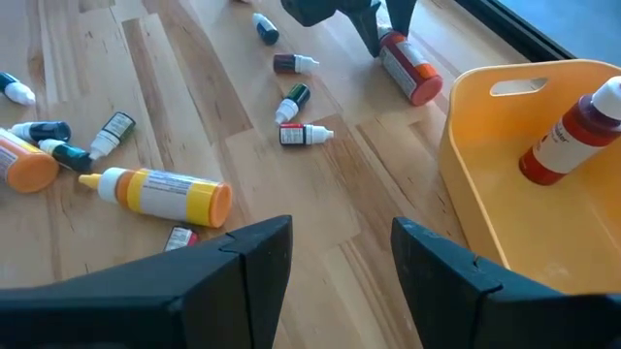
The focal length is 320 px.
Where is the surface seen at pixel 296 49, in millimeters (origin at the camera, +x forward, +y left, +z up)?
(362, 23, 145)

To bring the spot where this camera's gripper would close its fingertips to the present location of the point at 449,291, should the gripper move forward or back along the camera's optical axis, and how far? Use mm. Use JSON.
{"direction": "back", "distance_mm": 40}

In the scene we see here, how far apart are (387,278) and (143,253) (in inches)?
7.33

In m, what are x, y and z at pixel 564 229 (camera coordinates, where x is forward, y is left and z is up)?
(0.254, -0.202, -0.044)

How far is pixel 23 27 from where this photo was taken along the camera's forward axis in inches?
14.66

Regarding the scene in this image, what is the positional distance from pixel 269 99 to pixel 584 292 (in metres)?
0.309

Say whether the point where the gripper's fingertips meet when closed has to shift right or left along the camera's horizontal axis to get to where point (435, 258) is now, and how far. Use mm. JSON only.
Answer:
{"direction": "right", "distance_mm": 18}

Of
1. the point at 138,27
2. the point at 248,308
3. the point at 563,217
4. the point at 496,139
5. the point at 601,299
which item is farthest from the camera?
the point at 138,27

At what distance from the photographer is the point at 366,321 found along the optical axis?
21.8 centimetres

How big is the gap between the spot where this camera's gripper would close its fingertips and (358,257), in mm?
140

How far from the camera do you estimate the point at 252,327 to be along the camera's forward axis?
0.063 m

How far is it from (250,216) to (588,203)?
11.23 inches

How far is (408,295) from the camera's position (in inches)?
3.61

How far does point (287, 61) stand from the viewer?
328 mm

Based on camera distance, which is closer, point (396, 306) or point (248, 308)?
point (248, 308)

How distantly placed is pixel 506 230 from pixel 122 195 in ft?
0.989

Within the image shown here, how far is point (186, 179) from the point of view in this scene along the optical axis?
0.235m

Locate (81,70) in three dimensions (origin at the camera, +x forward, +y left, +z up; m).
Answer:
(0.339, 0.256, 0.114)

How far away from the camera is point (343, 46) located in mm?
367

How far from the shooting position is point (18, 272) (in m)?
0.229

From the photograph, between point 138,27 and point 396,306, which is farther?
point 138,27

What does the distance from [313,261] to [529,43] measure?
349mm

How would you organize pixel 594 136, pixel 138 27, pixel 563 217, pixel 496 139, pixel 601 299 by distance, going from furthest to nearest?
pixel 138 27, pixel 496 139, pixel 563 217, pixel 594 136, pixel 601 299

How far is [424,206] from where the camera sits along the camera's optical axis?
26.4 cm

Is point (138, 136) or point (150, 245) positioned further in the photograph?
point (138, 136)

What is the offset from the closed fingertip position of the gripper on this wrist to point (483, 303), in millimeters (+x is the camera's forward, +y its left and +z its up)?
(-52, -20, -5)

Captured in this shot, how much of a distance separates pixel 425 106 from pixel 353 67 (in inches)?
3.55
